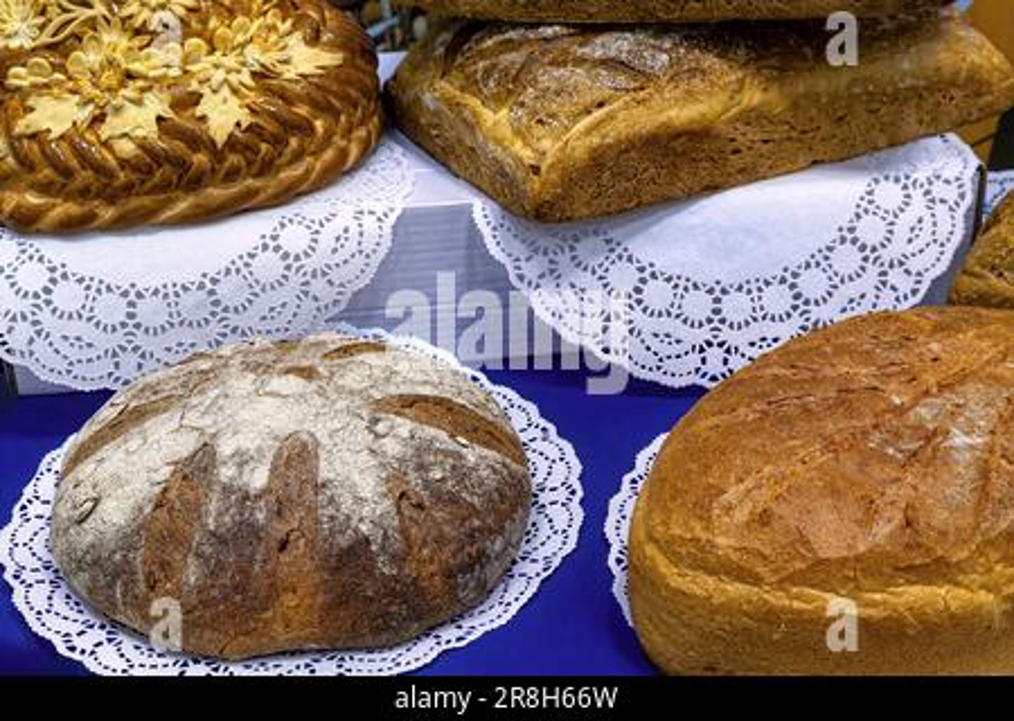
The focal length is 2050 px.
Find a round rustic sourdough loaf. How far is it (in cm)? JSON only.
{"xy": [291, 499], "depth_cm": 106.2}
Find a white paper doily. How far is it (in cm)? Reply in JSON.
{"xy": [742, 262], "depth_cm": 126.2}
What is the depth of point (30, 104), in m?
1.22
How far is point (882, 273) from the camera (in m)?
1.27
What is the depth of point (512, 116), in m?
1.24
